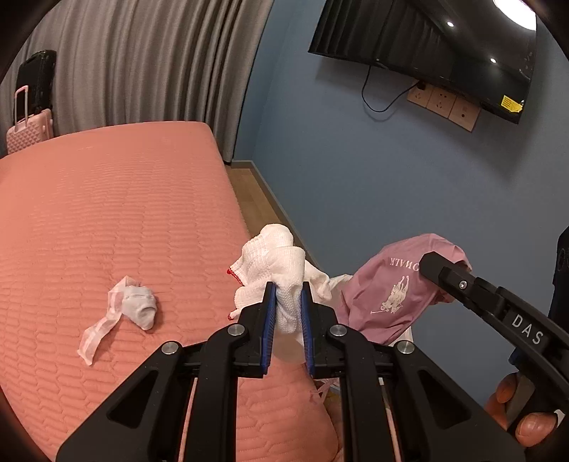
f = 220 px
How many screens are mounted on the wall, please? Just one.
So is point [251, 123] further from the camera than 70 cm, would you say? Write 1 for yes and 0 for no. 1
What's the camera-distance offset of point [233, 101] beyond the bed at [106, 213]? about 100 cm
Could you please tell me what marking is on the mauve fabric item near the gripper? It has white lettering and a white printed design on it.
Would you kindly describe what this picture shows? A black gripper reaches over a large bed with a salmon cover, where crumpled white fabric and a mauve printed item lie, with a blue-grey wall, a mounted screen, grey curtains and luggage in the background.
